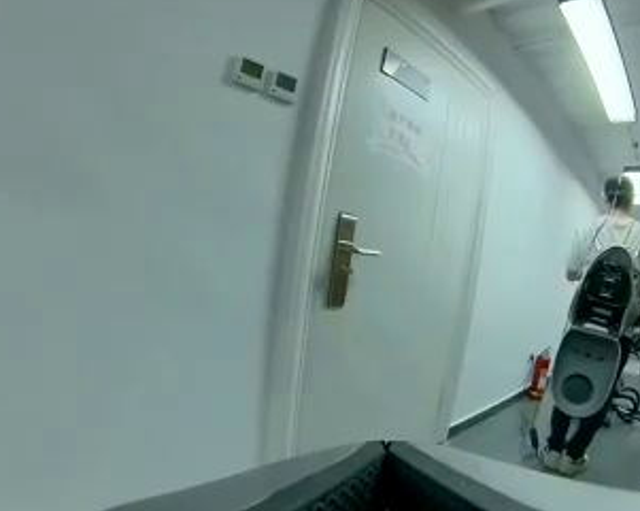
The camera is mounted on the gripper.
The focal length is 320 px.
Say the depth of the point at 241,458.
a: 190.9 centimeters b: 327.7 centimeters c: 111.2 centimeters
c
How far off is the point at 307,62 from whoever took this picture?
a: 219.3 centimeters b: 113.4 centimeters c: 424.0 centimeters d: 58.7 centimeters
b
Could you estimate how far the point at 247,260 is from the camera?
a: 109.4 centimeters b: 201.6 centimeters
a
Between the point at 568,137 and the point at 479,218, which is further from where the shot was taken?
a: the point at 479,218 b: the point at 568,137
b
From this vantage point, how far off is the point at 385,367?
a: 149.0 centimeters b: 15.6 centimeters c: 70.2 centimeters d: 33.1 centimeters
a
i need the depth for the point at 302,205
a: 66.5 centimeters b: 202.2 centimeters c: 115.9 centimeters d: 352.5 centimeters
c
